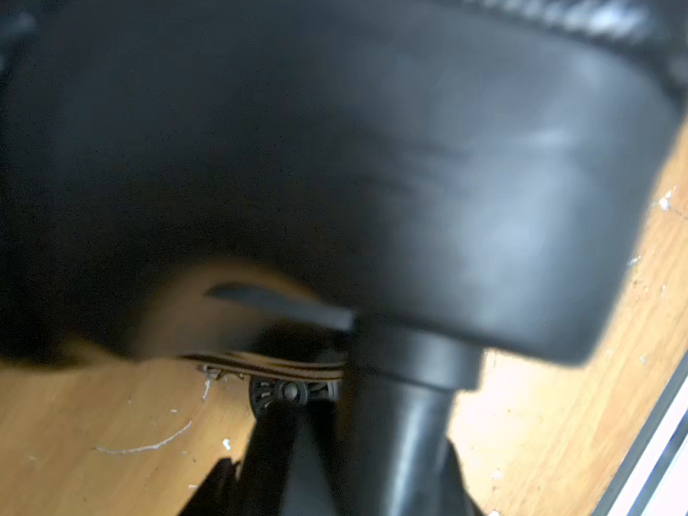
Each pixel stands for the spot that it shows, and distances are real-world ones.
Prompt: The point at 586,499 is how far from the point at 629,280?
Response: I'd say 5.5 inches.

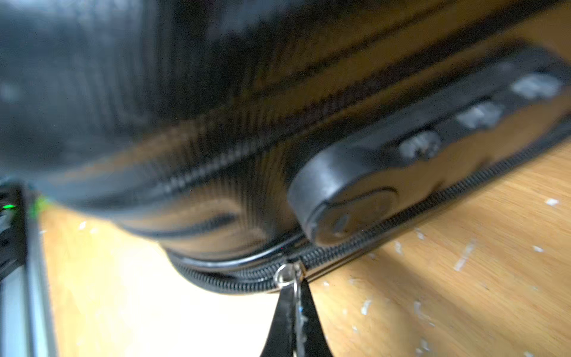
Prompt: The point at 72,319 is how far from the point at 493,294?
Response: I'd say 15.3 inches.

